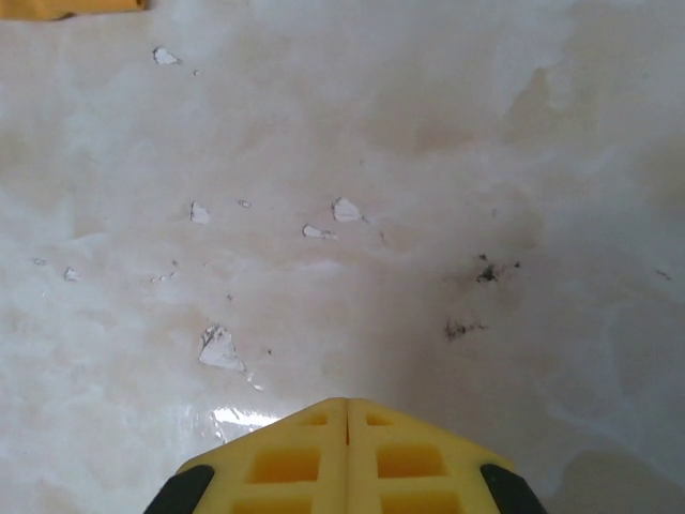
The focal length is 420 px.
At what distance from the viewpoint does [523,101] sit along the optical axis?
10.4 centimetres

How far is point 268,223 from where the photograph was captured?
12.3 cm

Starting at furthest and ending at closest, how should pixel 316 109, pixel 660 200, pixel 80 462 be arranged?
pixel 80 462 > pixel 316 109 > pixel 660 200

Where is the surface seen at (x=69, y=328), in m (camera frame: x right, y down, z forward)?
(-0.094, 0.023, 0.144)

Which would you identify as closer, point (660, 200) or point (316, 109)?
point (660, 200)

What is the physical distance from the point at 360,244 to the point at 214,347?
55 millimetres

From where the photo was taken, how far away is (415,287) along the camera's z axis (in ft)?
0.363

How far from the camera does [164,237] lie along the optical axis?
0.439 feet

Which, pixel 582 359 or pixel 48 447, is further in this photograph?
pixel 48 447

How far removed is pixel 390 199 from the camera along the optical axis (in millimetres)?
113

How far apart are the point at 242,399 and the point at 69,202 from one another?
0.304 feet

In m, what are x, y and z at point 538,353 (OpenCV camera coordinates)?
(0.048, 0.022, 0.102)

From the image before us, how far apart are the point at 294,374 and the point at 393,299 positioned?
3.6 centimetres

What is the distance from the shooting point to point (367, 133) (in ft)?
0.379

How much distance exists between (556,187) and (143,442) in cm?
14.2

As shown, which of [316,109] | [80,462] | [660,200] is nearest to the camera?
[660,200]

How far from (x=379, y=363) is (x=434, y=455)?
4.6 centimetres

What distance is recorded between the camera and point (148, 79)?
137mm

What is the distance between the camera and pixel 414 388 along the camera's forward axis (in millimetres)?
110

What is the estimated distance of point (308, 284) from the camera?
119 mm

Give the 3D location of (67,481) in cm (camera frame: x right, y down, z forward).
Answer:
(-9.4, 7.5, 14.2)

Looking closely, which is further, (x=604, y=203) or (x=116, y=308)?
(x=116, y=308)

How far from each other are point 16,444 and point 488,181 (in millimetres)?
181
